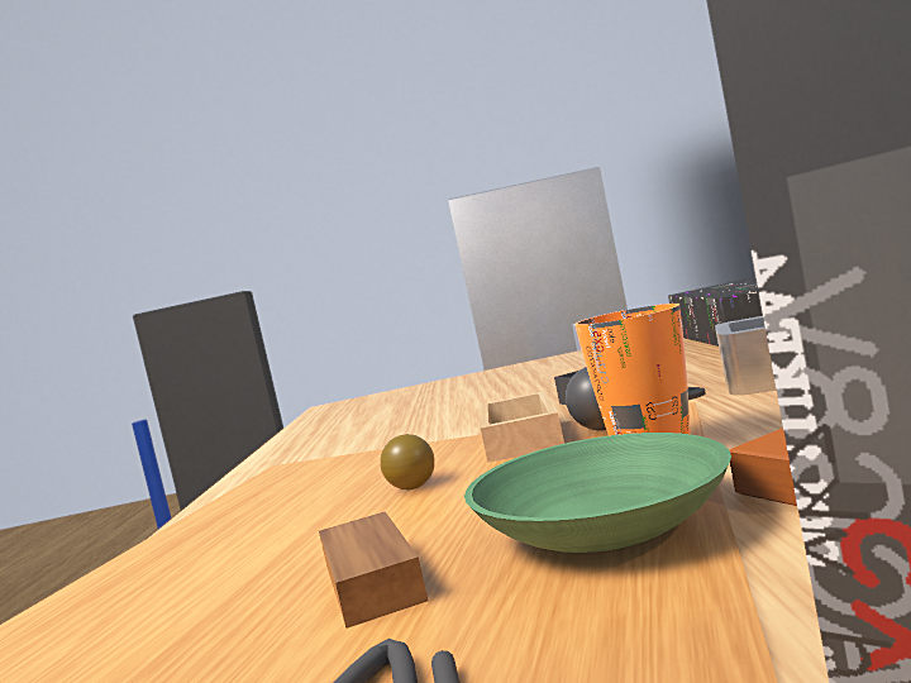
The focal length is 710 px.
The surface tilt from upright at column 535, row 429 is 0°.
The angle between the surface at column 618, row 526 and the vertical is 37°.
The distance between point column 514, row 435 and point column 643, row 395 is 0.10 m.
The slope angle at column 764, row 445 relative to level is 0°.
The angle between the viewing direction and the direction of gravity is 86°.
